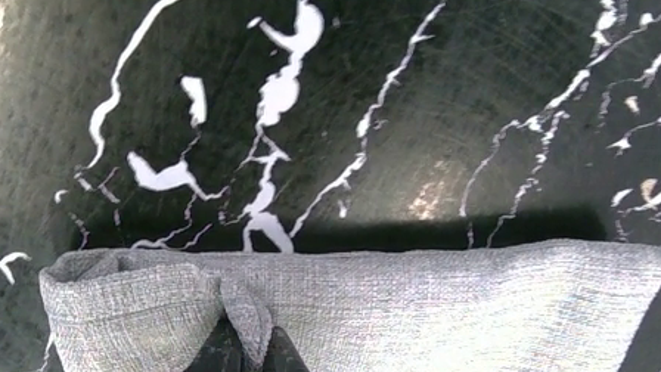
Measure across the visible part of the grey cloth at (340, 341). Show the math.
Real span ~ 16.3 cm
Edges: (55, 341), (629, 341)
Apparent span = 629 - 55 = 574 px
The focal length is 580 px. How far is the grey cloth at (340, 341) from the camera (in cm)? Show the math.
Depth = focal length * real span / apparent span = 580 * 16.3 / 574 = 16.5 cm
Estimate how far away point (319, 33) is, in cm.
13.2
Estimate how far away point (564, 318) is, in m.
0.17
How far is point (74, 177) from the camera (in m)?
0.14
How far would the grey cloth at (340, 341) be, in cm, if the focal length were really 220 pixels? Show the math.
Depth = focal length * real span / apparent span = 220 * 16.3 / 574 = 6.2 cm
